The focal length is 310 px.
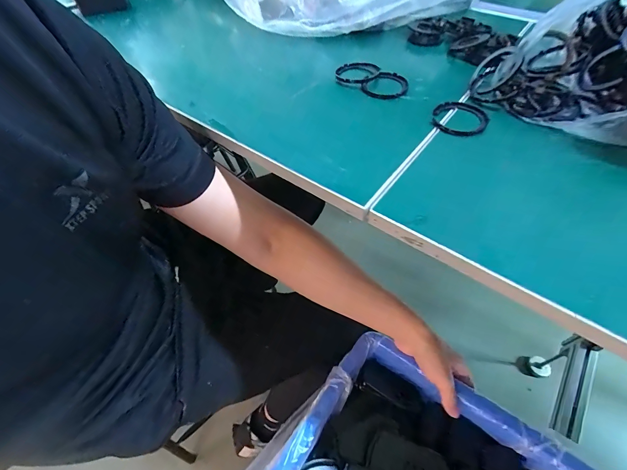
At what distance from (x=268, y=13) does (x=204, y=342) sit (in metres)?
0.476

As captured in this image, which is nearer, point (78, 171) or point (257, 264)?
point (78, 171)

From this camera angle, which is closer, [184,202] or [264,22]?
[184,202]

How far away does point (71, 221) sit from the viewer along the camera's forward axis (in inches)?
8.99

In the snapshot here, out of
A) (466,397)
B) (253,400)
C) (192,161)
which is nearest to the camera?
(192,161)

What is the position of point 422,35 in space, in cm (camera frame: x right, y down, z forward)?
(15.2, -27.8, 43.0)

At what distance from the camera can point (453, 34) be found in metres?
0.411

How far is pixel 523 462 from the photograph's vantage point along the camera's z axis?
1.323 feet

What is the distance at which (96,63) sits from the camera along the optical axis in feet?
0.717

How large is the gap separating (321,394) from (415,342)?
150 mm

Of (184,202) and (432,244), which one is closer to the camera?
(432,244)

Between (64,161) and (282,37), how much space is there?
35.0cm

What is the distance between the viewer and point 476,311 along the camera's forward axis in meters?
1.119

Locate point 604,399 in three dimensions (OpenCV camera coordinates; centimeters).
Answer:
(95.2, 53.9, 100.9)

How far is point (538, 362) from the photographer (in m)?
0.966

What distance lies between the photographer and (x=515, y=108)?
1.024ft

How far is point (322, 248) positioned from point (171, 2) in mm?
661

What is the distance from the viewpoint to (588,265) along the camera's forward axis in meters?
0.418

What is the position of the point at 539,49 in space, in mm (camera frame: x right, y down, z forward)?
(252, -208, 345)

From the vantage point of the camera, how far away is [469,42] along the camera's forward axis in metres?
0.391

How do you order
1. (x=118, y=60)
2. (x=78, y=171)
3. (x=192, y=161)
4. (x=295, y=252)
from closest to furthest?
(x=78, y=171)
(x=118, y=60)
(x=192, y=161)
(x=295, y=252)

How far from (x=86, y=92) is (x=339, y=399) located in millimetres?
444

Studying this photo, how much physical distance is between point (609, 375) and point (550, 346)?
10.60 inches
